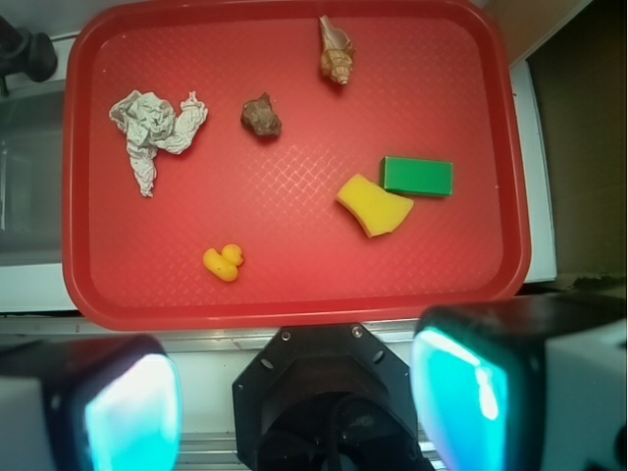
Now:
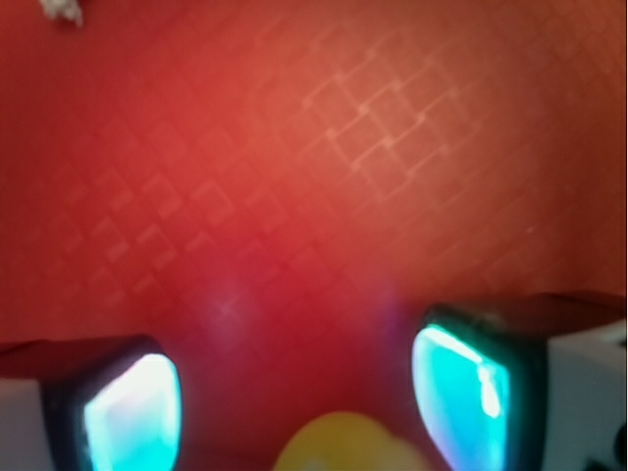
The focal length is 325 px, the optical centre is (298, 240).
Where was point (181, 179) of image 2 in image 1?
[185, 231]
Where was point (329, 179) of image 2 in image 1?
[220, 225]
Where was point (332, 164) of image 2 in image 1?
[220, 222]
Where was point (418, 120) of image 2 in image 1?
[237, 208]
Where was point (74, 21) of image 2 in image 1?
[149, 196]
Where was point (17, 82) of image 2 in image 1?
[134, 213]
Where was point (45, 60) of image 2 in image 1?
[142, 207]
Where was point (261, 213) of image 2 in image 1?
[205, 236]
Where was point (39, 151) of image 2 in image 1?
[145, 231]
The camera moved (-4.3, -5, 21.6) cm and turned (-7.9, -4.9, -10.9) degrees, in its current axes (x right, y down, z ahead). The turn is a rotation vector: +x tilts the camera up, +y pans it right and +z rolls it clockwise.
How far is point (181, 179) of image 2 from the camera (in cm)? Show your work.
Same point in image 1: (185, 231)
Lens distortion: small
Corrected for the turn = (185, 231) rotated by (7.9, 4.9, 10.9) degrees = (221, 168)
Shift in x = 221 − 181 = 40 px
Pixels from centre = 221 − 298 = -77 px
Depth = (focal length × move right − pixels from centre × move ahead) / shift = (325 × (-4.3) − (-77) × 21.6) / 40 = (-1397.5 − (-1663.2)) / 40 = 265.7 / 40 = 6.6 cm
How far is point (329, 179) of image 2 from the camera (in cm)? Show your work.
Same point in image 1: (220, 225)
Lens distortion: small
Corrected for the turn = (220, 225) rotated by (7.9, 4.9, 10.9) degrees = (256, 168)
Shift in x = 256 − 329 = -73 px
Pixels from centre = 256 − 298 = -42 px
Depth = (focal length × move right − pixels from centre × move ahead) / shift = (325 × (-4.3) − (-42) × 21.6) / (-73) = (-1397.5 − (-907.2)) / (-73) = -490.3 / (-73) = 6.7 cm
